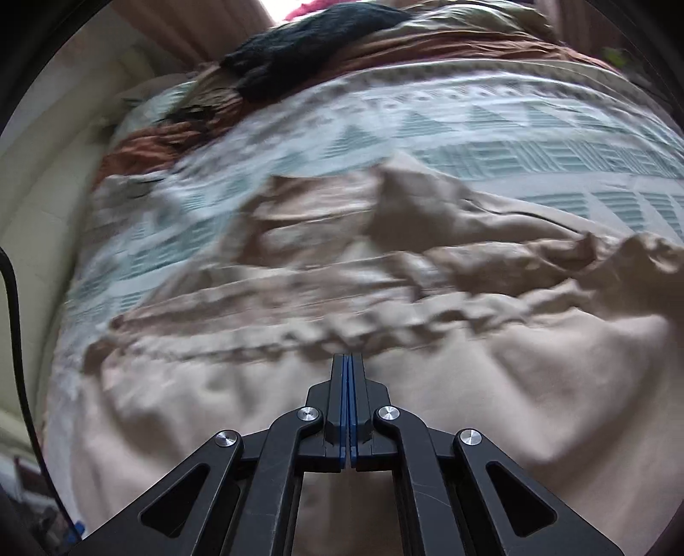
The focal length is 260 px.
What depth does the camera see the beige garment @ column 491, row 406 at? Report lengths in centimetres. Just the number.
8.3
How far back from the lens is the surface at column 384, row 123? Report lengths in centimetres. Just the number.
25.2
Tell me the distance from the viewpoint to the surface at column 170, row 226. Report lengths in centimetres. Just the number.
31.2
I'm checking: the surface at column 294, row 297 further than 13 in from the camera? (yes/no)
no
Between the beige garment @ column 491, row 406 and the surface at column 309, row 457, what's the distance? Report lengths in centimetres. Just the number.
6.9
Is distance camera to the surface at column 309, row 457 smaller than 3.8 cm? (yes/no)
no
